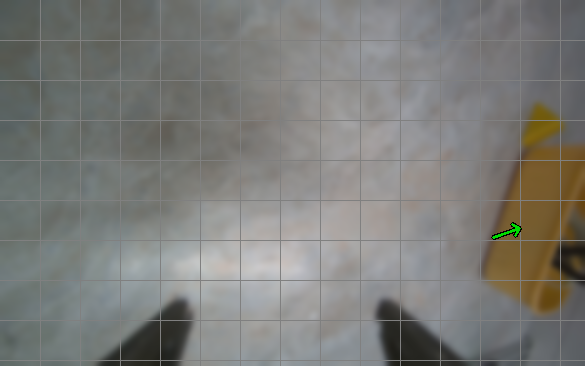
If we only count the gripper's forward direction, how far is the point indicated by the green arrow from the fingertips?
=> About 0.19 meters
